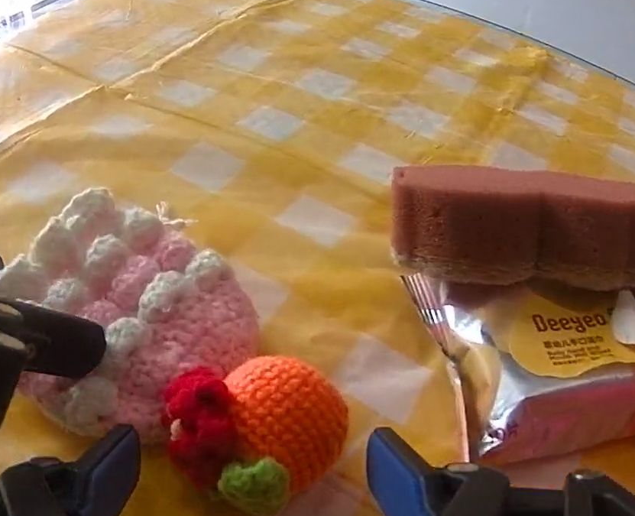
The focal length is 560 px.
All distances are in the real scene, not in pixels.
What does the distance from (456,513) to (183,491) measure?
11.6 cm

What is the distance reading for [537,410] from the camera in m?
0.169

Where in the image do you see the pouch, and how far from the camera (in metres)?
(157, 315), 0.182 metres

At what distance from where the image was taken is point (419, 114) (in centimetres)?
33.5

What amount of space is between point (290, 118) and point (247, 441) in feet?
0.705

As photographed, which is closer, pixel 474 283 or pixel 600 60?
pixel 474 283

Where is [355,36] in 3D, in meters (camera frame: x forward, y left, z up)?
(0.408, -0.031, 0.165)

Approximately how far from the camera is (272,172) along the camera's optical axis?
0.285 meters

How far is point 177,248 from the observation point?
0.667 feet

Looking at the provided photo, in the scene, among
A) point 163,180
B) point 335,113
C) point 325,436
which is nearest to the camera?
point 325,436

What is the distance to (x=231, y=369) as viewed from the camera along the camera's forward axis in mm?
184

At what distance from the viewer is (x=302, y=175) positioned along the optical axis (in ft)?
0.934

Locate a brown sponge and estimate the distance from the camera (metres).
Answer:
(539, 231), 0.195 metres

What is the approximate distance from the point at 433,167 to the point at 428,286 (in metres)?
0.048

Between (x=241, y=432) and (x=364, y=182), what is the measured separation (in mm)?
165

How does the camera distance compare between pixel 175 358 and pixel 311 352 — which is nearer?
pixel 175 358

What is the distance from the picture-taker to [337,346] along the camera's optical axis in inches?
8.45

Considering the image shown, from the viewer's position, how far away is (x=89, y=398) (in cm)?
16.5

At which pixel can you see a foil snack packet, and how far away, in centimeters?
(593, 376), 17.1 centimeters

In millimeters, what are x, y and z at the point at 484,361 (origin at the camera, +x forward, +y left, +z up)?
(182, -55, -33)
